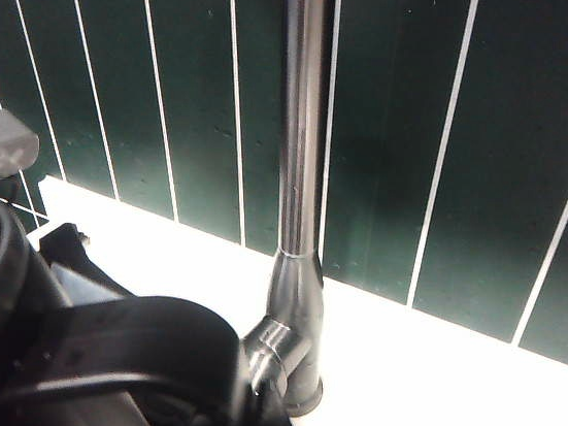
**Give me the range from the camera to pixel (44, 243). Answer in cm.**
26 centimeters

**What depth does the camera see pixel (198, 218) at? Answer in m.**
0.44 meters

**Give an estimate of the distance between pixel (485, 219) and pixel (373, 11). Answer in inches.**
6 inches

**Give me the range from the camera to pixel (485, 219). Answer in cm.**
30 centimeters

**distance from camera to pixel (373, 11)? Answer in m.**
0.28 meters

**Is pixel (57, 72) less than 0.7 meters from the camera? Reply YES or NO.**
YES

